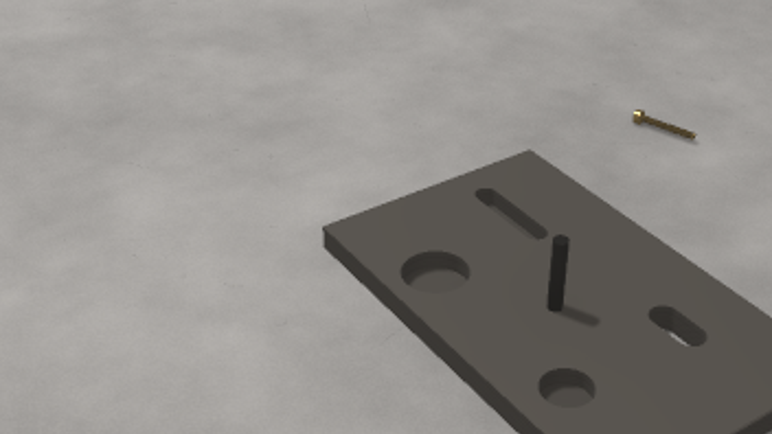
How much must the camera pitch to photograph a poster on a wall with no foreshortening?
34 degrees
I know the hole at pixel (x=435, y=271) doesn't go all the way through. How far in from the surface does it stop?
7 millimetres
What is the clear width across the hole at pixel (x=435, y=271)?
22 millimetres
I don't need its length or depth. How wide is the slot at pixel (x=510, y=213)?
8 millimetres
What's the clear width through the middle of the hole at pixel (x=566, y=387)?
17 millimetres
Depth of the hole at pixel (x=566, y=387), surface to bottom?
6 millimetres
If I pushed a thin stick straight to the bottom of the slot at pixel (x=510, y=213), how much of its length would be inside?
7 millimetres
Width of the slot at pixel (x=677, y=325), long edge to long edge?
10 millimetres
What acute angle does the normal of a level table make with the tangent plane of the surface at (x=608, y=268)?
90 degrees
